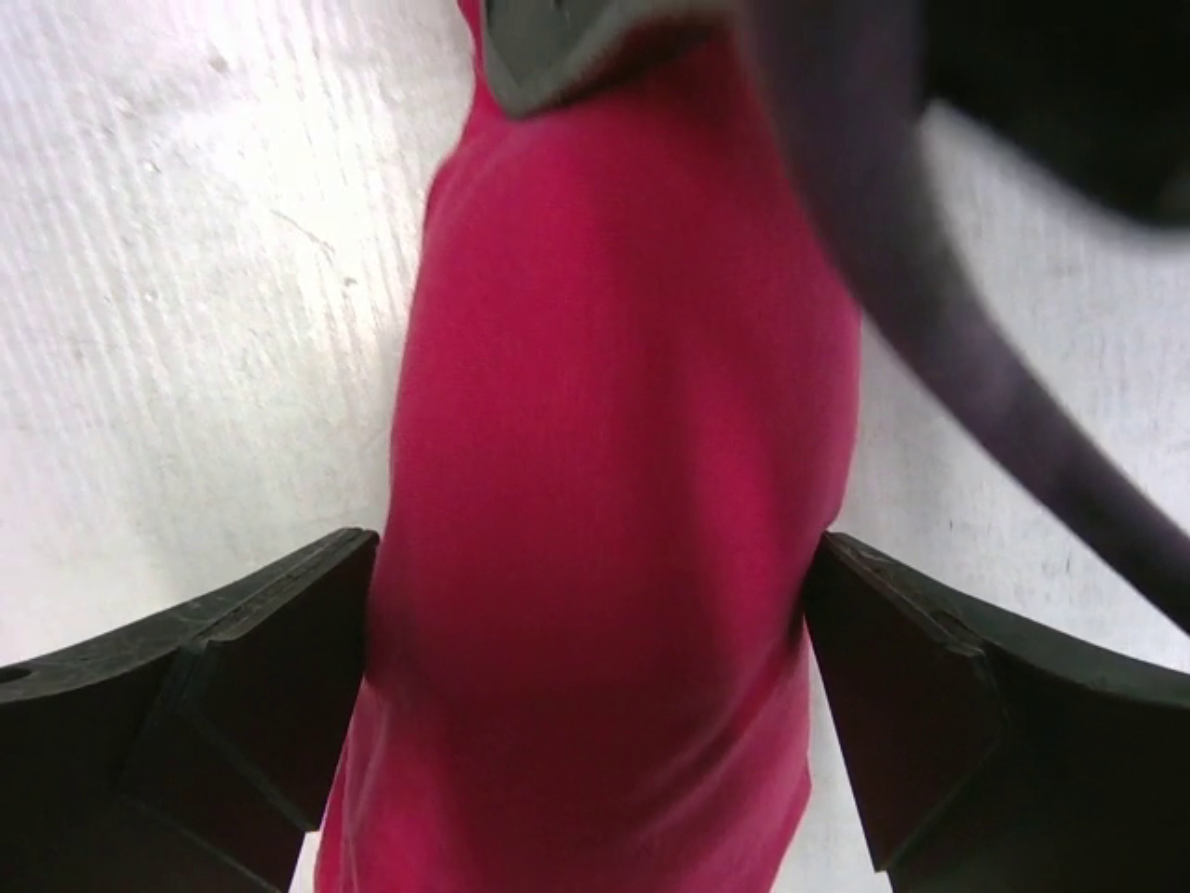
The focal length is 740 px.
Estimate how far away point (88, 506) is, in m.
0.162
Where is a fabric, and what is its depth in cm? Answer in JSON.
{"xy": [629, 395], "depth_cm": 10.1}
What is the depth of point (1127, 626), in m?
0.181
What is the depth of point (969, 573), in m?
0.176
